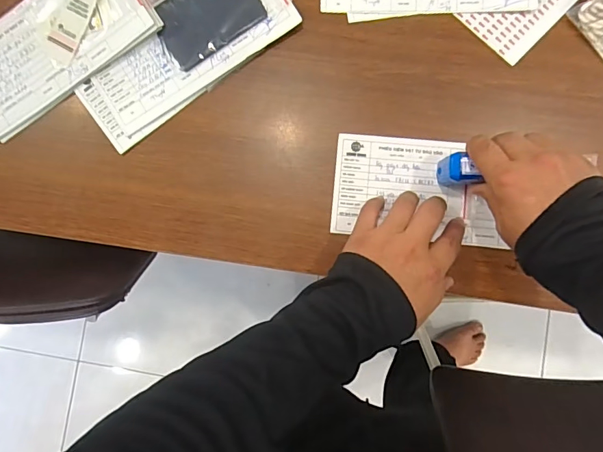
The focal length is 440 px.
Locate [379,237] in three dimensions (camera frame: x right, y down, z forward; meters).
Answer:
(0.066, 0.009, 0.373)

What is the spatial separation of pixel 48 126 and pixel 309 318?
1.096 feet

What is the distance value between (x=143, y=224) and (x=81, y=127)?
11.9 centimetres

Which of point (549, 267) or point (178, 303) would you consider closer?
point (549, 267)

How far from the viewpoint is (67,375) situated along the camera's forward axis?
1167mm

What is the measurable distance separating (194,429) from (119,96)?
0.330 metres

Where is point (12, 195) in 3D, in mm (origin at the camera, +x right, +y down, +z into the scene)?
(-298, -32, 445)

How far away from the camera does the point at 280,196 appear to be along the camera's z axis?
0.433m

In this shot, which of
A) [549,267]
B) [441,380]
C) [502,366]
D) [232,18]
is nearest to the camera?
[549,267]

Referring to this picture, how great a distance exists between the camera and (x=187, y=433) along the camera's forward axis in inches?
10.25

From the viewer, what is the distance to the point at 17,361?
3.827 ft

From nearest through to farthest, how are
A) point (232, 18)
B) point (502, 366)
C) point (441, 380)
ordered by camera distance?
point (232, 18), point (441, 380), point (502, 366)

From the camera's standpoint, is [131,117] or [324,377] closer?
[324,377]

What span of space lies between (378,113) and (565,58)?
19.0 cm

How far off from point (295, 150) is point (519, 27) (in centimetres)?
25.3

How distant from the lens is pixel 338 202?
42.9cm

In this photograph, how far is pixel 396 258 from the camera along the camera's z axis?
14.29 inches

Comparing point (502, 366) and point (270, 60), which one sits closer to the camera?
point (270, 60)

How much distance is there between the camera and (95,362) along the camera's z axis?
3.876 feet

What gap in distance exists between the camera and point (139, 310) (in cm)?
118.3

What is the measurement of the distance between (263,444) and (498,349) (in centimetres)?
100.6

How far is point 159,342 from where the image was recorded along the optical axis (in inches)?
47.57

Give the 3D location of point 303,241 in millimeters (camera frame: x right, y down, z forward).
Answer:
(2, 15, 432)
